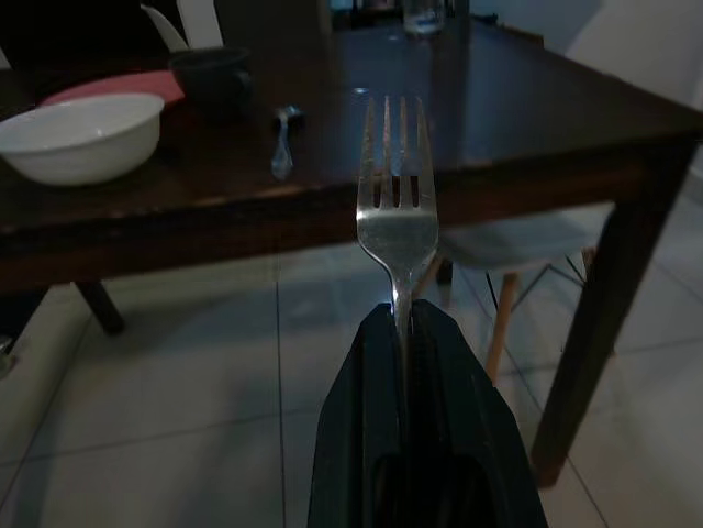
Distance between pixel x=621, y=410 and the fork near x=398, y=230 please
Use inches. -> Approx. 39.4 inches.
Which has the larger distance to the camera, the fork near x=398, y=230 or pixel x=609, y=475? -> Pixel x=609, y=475.
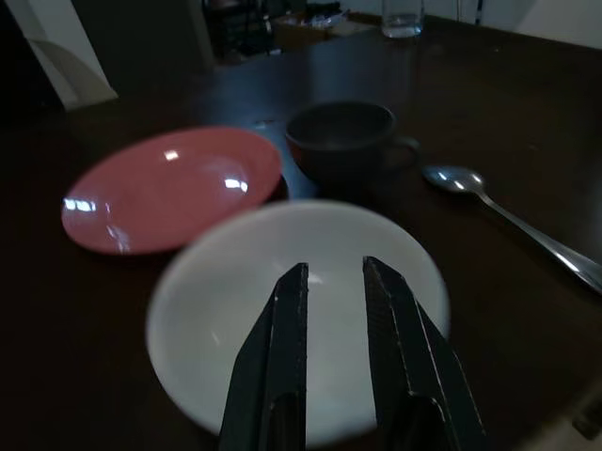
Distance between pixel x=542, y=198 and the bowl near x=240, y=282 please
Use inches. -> Approx. 9.6 inches.
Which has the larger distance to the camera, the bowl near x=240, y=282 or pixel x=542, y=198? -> Pixel x=542, y=198.
